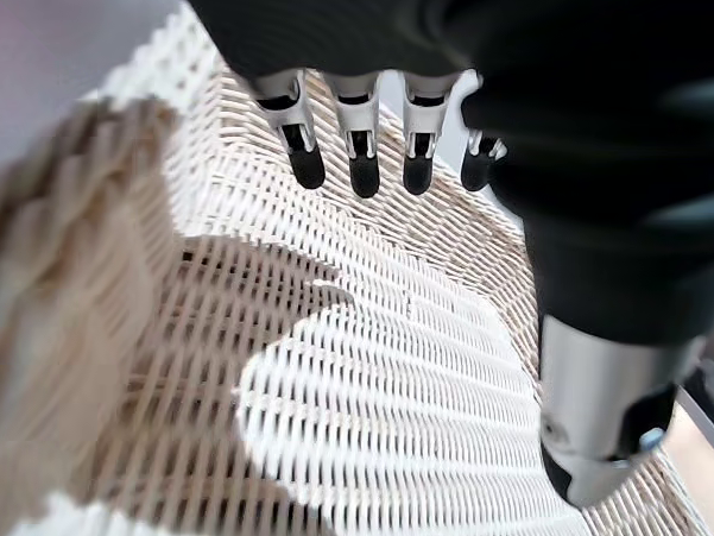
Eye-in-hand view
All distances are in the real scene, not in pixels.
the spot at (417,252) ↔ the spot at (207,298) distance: 0.179 meters
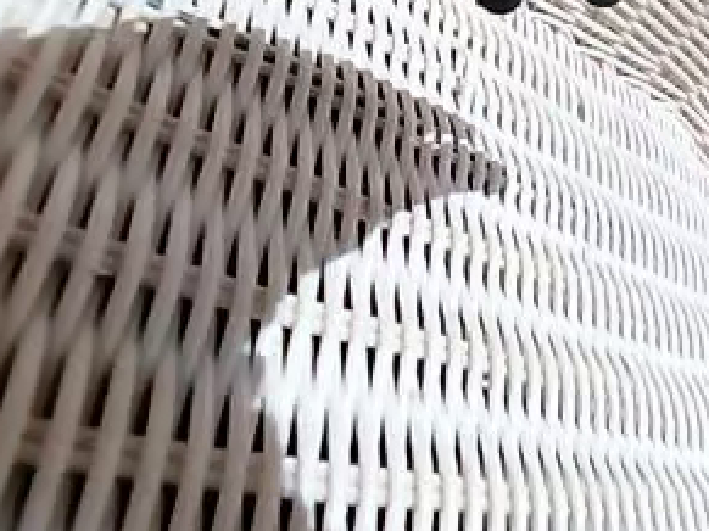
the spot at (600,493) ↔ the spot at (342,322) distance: 0.067 meters
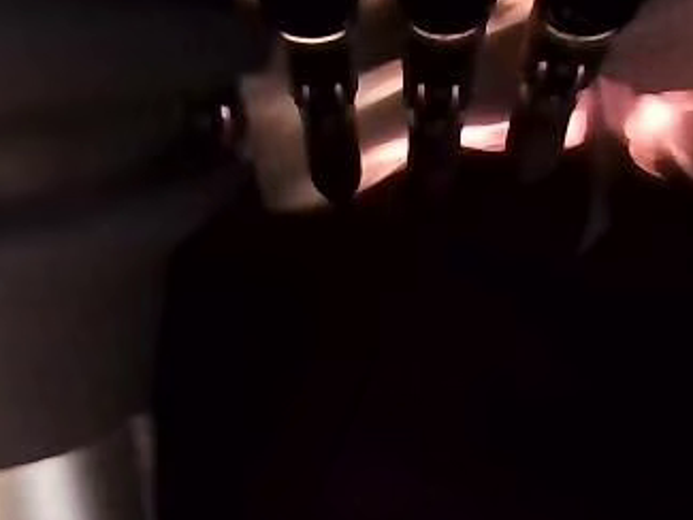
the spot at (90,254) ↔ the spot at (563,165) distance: 0.124 meters
